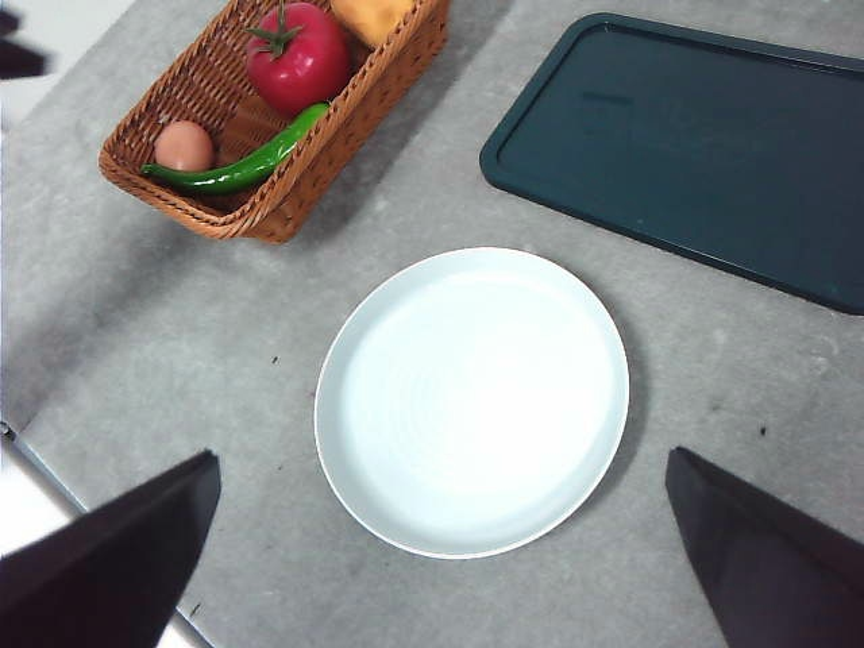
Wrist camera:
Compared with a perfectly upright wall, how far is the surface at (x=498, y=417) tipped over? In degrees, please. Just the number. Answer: 90
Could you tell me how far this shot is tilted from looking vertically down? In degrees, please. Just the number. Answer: 33
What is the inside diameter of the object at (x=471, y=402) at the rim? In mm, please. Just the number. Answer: 177
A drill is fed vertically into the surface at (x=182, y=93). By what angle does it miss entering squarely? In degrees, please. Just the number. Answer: 82
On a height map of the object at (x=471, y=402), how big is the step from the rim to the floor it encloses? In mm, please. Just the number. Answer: 14
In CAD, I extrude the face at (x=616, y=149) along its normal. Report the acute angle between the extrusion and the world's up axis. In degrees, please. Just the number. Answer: 1
